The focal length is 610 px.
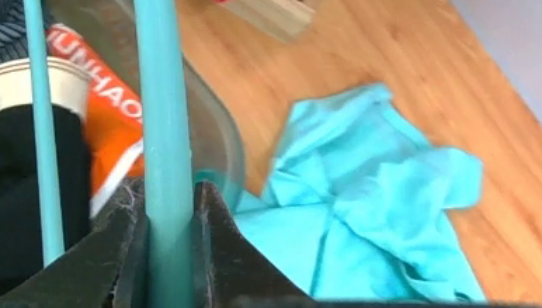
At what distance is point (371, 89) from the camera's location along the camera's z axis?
58.0 centimetres

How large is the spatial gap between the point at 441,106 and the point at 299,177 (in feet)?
0.662

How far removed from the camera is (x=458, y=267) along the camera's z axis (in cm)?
53.5

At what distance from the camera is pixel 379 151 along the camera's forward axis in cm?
59.7

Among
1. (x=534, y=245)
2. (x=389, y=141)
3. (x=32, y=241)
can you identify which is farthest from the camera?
(x=534, y=245)

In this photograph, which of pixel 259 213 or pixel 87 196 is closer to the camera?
pixel 87 196

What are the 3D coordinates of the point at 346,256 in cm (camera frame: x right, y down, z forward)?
(6.3, 8.8, 53.8)

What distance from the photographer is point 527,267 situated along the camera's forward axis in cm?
65.3

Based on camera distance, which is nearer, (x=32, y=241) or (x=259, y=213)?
(x=32, y=241)

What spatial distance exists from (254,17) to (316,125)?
0.124 m

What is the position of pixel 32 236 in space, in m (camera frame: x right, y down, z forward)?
(-0.158, 0.055, 0.388)

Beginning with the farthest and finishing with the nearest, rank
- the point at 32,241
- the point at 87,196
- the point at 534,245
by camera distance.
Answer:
1. the point at 534,245
2. the point at 87,196
3. the point at 32,241

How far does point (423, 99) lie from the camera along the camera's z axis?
0.651 meters

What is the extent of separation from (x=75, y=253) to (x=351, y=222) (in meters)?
0.456

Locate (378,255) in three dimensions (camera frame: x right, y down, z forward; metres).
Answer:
(0.093, 0.088, 0.554)

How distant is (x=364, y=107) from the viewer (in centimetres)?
57.3

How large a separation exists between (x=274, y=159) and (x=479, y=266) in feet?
0.816

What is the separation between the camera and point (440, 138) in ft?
2.124

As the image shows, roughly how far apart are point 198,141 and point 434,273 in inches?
9.01

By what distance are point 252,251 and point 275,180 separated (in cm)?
44.2

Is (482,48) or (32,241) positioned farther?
(482,48)

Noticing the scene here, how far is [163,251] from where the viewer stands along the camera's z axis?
0.109 meters

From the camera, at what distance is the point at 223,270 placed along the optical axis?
0.089 meters
